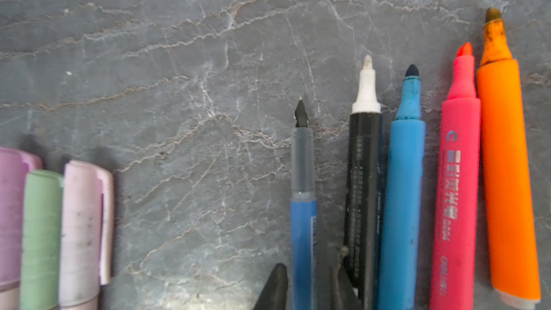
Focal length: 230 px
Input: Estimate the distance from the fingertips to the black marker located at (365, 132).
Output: roughly 2.4 inches
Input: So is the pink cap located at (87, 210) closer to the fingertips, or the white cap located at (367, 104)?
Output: the white cap
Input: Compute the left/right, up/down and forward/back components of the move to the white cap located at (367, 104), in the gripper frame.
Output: right: 1.1 inches / up: 2.2 inches / forward: 1.4 inches
